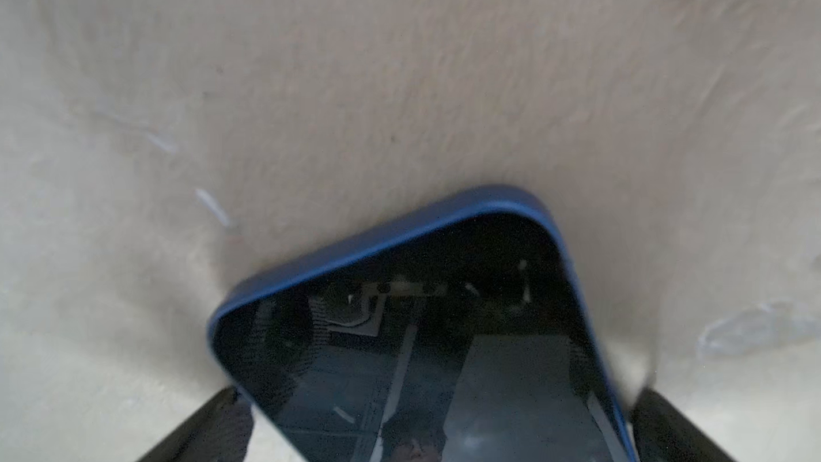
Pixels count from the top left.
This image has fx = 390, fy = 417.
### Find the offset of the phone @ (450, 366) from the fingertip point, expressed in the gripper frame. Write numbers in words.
Right: zero centimetres, then up: two centimetres, then back: one centimetre.

